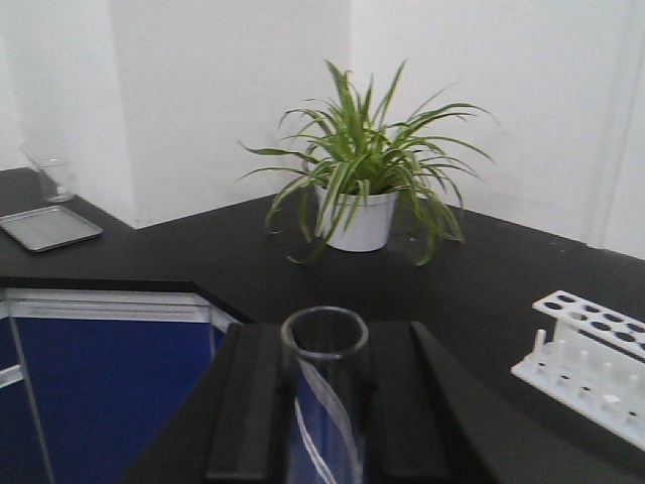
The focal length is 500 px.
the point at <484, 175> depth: 124.1 cm
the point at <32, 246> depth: 99.4 cm
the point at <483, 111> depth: 119.8 cm
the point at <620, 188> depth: 103.4 cm
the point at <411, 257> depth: 101.0 cm
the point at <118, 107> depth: 101.7 cm
